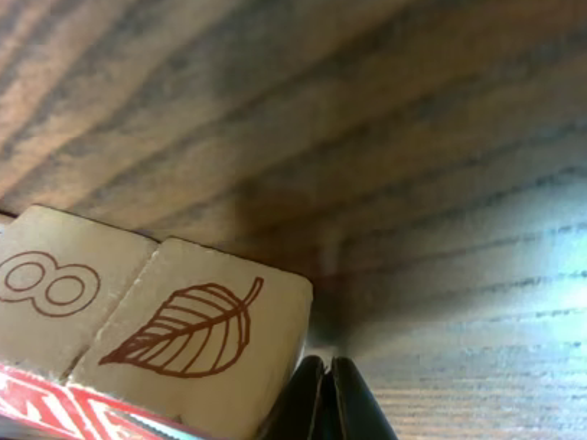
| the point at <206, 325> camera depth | 8.2 cm |
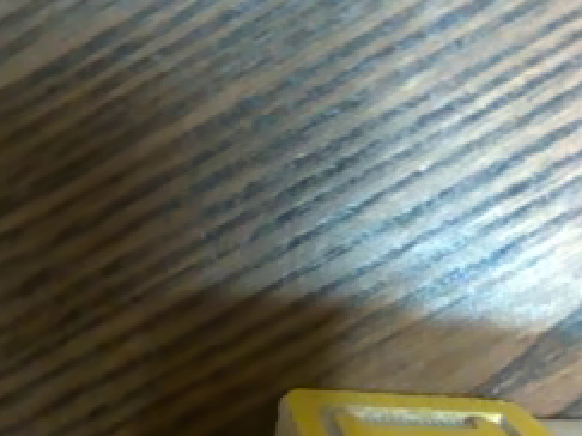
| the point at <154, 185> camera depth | 8.4 cm |
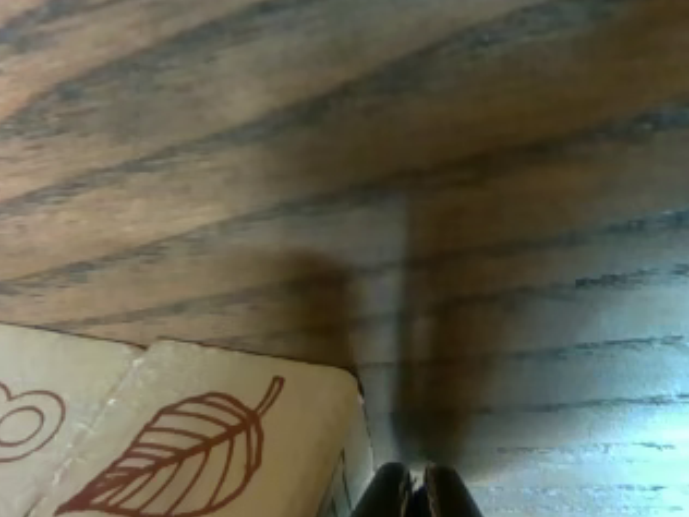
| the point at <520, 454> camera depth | 9.1 cm |
